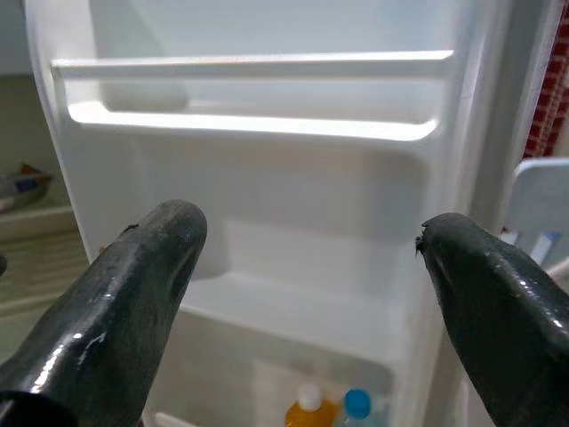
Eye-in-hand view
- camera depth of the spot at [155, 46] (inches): 13.7
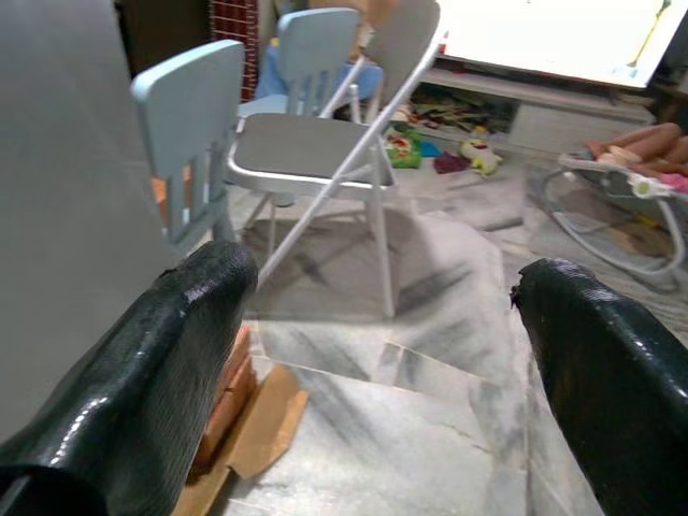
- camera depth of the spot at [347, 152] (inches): 41.1
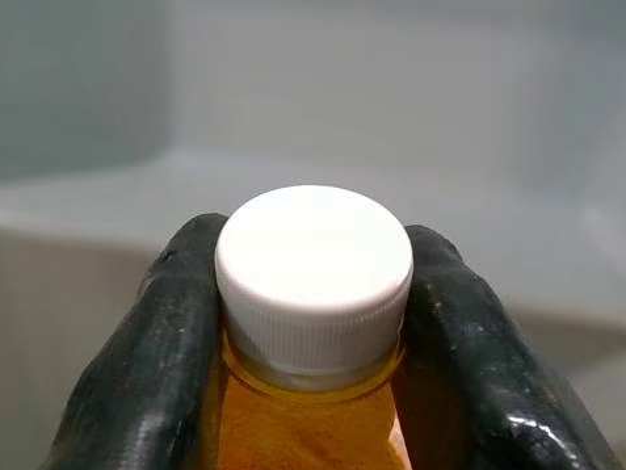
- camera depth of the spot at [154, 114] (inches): 9.1
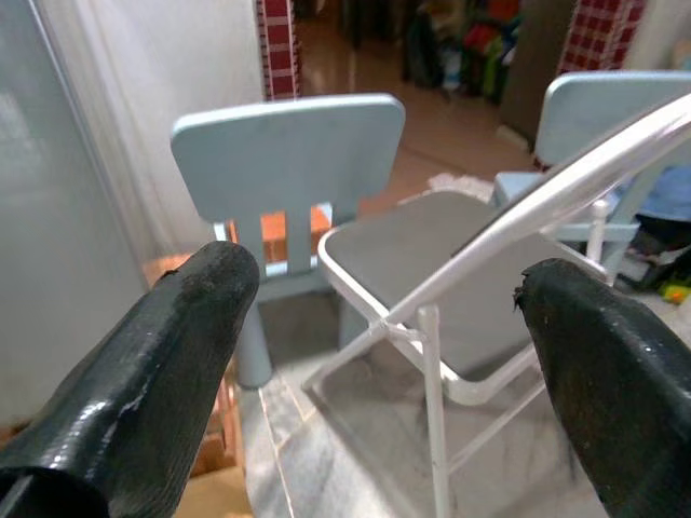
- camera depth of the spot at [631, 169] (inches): 12.8
